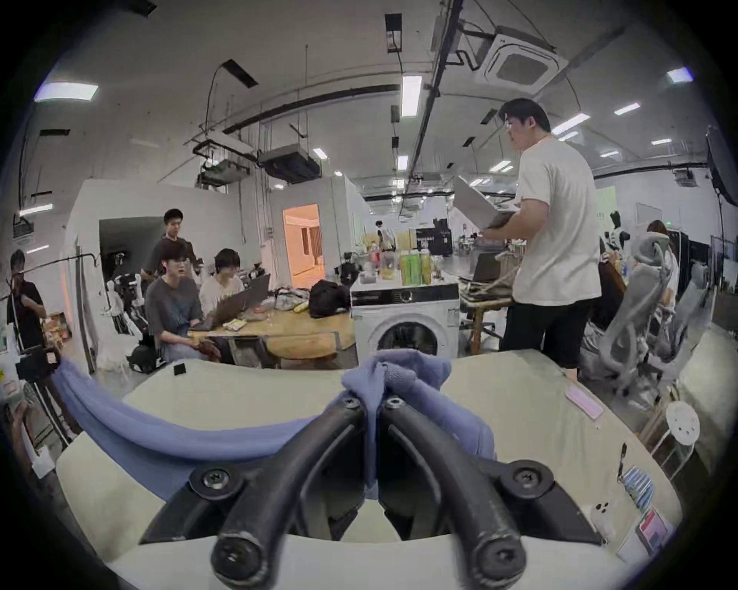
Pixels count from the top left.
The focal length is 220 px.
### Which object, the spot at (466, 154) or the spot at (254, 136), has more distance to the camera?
spot at (466, 154)

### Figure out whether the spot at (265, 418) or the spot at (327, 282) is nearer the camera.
spot at (265, 418)

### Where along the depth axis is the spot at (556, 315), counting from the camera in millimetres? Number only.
703

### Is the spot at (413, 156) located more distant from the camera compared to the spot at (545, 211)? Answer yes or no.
Yes.

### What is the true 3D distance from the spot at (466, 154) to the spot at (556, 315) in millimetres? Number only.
8701

